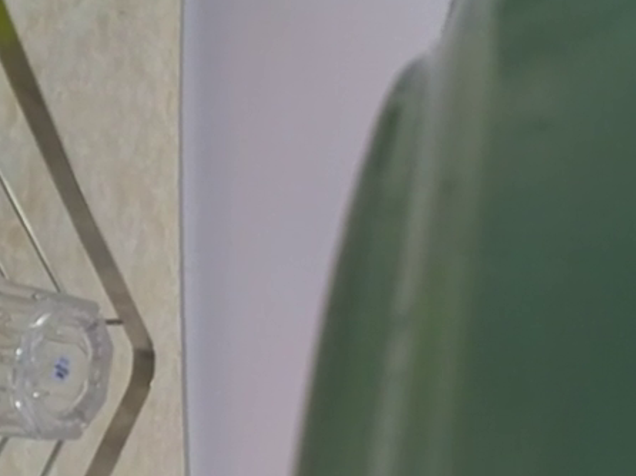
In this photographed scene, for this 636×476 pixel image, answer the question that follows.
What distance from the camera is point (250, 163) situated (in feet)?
2.149

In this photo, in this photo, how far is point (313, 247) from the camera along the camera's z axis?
2.130ft

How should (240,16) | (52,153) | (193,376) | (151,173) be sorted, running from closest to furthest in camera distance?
(52,153)
(151,173)
(240,16)
(193,376)

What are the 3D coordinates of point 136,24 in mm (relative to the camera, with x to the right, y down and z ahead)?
(-140, -165, 546)

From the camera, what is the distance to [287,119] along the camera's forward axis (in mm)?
639

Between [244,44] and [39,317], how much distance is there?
412 millimetres

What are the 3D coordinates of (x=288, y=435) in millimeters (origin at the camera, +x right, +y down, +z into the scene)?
(-28, 189, 683)

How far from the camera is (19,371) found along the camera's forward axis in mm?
278

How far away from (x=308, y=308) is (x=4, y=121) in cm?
33.1

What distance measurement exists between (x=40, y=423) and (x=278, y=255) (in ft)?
1.266

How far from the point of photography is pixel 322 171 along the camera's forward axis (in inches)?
25.09

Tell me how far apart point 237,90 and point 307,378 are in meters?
0.271

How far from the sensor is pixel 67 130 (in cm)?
47.5

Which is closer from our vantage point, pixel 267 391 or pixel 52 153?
pixel 52 153

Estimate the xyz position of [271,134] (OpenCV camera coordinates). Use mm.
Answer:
(-41, -92, 646)

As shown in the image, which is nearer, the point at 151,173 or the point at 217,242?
the point at 151,173

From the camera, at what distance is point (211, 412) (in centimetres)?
70.2

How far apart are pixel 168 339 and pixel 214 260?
0.089m

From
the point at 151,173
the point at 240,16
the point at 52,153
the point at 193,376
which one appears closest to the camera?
the point at 52,153

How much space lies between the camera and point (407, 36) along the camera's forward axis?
0.601m

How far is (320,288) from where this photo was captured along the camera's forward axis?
65.3cm

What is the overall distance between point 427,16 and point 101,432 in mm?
425

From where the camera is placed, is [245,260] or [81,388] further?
[245,260]
